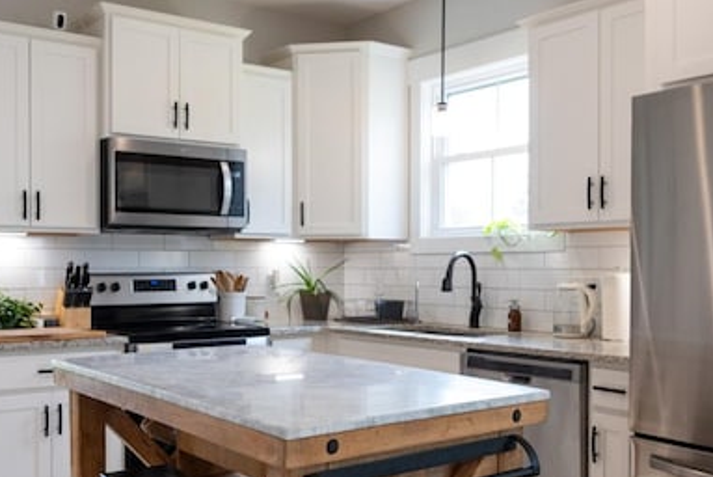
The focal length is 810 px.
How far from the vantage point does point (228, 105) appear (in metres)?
4.32

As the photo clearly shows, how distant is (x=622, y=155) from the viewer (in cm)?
345

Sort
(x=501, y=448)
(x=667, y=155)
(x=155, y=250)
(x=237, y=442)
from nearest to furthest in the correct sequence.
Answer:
(x=237, y=442), (x=501, y=448), (x=667, y=155), (x=155, y=250)

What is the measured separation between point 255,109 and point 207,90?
40cm

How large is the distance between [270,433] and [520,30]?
317cm

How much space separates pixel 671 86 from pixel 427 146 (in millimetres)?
1962

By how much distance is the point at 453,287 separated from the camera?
4537mm

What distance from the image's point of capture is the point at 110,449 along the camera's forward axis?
3.74m

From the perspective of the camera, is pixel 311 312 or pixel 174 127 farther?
pixel 311 312

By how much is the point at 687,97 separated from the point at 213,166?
2.37 metres

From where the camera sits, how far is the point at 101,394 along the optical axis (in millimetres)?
2252

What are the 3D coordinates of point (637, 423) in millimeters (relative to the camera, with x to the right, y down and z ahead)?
(940, 624, 2764)

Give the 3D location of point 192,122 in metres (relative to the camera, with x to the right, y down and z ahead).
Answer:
(-0.85, -0.60, 4.17)

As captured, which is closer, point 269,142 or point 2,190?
point 2,190

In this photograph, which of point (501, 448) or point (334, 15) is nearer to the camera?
point (501, 448)

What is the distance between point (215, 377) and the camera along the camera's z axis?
2.12 metres

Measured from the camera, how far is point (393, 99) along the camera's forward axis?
4.75 meters

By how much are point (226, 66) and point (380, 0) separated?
3.72 feet

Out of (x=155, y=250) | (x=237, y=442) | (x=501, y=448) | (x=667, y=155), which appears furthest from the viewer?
(x=155, y=250)

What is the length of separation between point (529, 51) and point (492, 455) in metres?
2.40

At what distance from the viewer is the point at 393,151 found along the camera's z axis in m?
4.76

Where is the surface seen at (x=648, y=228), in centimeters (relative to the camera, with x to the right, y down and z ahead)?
(96, -3, 275)

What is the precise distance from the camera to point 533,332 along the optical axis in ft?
13.3
